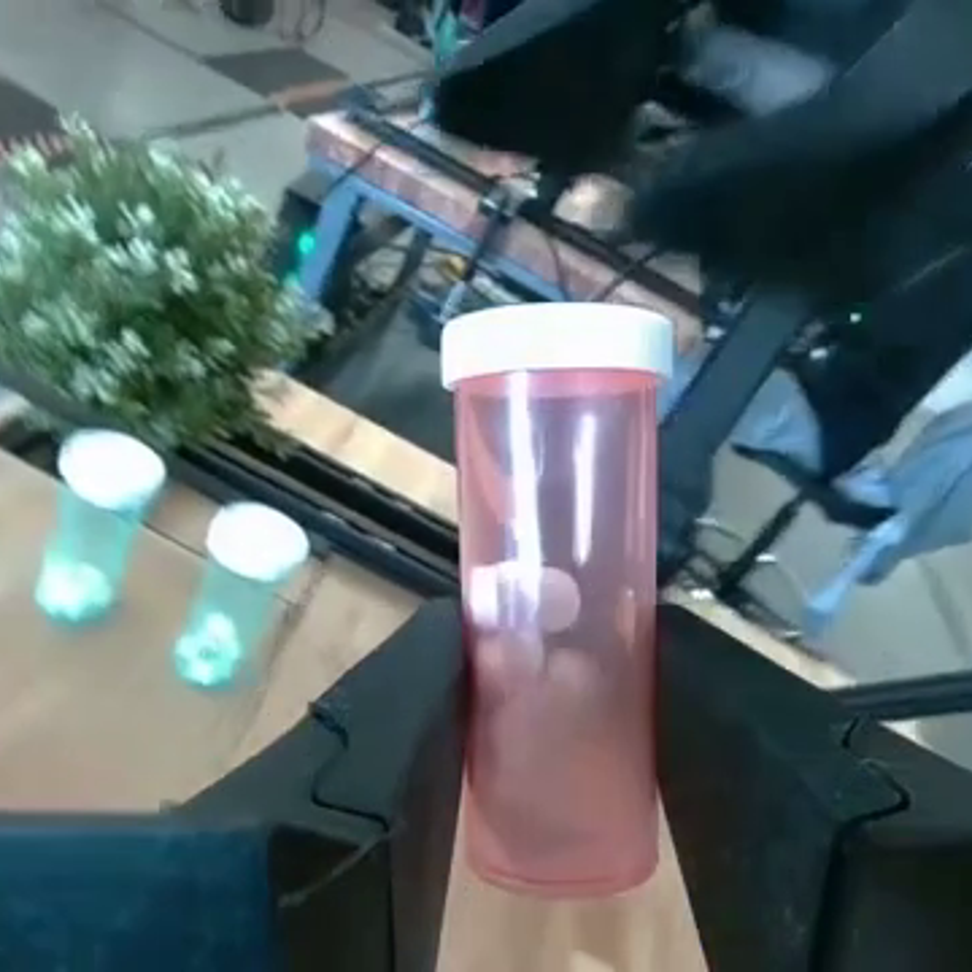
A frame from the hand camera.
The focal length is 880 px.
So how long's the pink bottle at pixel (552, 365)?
2.5 inches
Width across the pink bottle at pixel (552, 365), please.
0.8 inches
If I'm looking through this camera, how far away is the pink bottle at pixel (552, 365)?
3.7 inches
